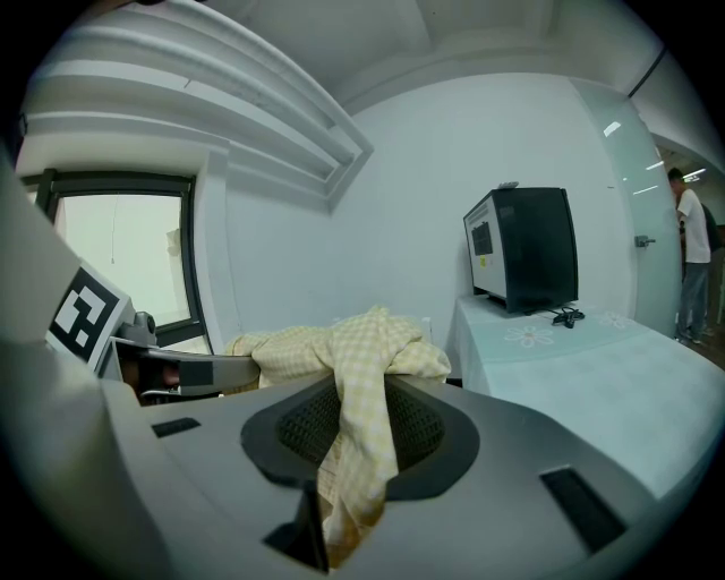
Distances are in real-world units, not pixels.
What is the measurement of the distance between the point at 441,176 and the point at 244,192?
4.203ft

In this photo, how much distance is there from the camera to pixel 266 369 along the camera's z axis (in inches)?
5.01

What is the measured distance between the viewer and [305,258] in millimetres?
1191

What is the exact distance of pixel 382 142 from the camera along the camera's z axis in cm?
115.7

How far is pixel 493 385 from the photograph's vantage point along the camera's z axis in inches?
10.36

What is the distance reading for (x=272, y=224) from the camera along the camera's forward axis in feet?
3.20

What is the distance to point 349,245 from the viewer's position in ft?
4.71

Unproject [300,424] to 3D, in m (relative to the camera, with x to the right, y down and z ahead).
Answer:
(-0.028, 0.063, 0.065)

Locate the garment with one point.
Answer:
(359, 391)

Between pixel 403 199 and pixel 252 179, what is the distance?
1043 mm

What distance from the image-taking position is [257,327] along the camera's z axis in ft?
2.72

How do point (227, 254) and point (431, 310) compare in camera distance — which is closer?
point (227, 254)

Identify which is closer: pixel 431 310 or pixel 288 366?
pixel 288 366

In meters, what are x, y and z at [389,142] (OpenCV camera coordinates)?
(0.226, -1.202, 1.132)

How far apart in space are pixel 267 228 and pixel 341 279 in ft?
2.48

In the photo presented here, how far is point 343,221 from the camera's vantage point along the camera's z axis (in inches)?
56.41

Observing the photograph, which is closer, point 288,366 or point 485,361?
point 288,366

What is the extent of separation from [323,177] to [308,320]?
1.32 m
